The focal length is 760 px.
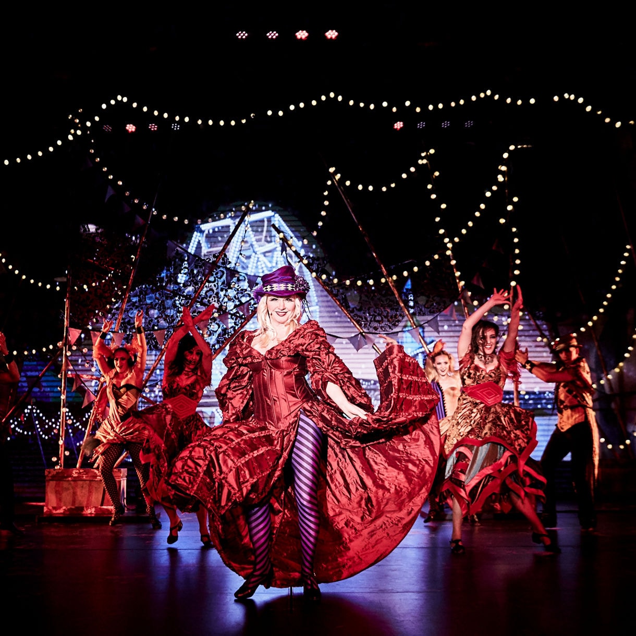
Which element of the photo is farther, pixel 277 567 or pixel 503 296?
pixel 503 296

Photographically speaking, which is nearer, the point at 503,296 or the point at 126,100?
the point at 503,296

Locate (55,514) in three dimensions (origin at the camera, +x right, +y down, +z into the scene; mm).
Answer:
(-2510, 1877, 7266)

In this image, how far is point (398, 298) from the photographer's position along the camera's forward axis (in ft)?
26.7

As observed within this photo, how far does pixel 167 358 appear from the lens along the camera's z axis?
542 cm

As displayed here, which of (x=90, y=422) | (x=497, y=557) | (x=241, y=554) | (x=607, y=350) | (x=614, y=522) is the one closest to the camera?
(x=241, y=554)

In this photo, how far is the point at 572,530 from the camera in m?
5.86

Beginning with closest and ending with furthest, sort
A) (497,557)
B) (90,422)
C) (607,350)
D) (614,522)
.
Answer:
(497,557) < (614,522) < (90,422) < (607,350)

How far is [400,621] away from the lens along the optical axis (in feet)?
8.65

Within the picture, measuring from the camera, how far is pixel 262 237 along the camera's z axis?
952 cm

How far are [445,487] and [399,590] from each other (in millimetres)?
1611

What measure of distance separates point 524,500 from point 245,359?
217 centimetres

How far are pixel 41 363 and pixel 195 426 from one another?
4848mm

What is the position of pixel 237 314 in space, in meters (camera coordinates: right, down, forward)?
(-0.87, -0.04, 8.23)

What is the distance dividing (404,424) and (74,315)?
5.28 m

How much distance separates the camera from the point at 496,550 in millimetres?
4676

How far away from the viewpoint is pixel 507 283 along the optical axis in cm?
853

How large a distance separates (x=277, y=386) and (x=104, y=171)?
17.4 feet

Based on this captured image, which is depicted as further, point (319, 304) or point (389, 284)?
point (319, 304)

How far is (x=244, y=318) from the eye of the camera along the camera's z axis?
26.9 feet

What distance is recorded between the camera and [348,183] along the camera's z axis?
8.75 metres

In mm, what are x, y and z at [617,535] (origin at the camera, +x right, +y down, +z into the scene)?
(2131, 1549, 5406)

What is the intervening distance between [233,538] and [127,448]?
3737mm
